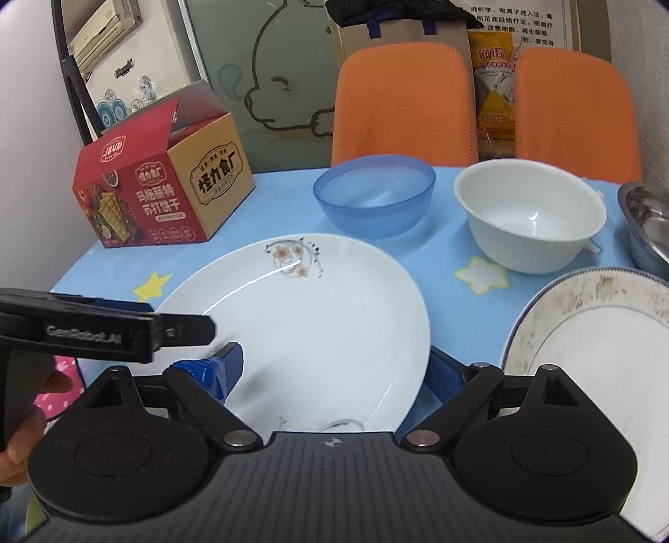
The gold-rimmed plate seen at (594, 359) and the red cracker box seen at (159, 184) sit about 382 mm from each other.
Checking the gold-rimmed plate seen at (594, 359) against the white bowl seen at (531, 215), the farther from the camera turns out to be the white bowl.
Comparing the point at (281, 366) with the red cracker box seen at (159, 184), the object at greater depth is the red cracker box seen at (159, 184).
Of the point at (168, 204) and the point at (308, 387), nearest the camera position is the point at (308, 387).
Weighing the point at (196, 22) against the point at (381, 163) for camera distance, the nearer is the point at (381, 163).
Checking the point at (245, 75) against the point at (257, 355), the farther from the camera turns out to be the point at (245, 75).
